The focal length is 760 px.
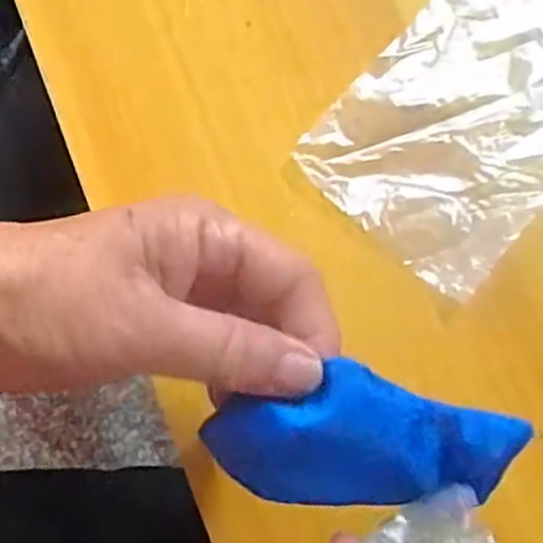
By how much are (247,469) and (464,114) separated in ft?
0.65

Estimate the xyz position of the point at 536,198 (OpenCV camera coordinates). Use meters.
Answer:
(0.116, -0.032, 0.344)

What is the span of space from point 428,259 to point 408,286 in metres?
0.01

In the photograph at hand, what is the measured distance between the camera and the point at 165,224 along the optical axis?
0.23 metres

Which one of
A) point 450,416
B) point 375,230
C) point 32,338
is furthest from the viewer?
point 375,230

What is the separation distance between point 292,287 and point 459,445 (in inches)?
2.76

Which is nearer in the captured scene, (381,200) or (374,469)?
(374,469)

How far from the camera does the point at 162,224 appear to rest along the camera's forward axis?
229 millimetres

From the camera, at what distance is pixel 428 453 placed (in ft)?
0.79

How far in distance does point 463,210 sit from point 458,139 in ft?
0.11

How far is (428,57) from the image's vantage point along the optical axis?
14.02 inches

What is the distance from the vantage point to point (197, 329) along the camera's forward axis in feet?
0.73

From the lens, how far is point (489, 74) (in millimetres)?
359

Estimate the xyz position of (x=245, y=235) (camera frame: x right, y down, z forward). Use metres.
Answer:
(-0.008, -0.011, 0.239)

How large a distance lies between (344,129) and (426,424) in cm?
15.5

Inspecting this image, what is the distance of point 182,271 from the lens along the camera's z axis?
0.774ft

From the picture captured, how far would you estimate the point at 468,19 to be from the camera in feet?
1.19

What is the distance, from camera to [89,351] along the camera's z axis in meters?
0.22

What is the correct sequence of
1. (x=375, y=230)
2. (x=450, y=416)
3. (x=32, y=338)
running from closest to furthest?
(x=32, y=338) < (x=450, y=416) < (x=375, y=230)

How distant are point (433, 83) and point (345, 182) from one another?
63mm

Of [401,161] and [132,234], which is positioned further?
[401,161]

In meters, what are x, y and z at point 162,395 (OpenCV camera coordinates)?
(-0.045, 0.051, 0.314)
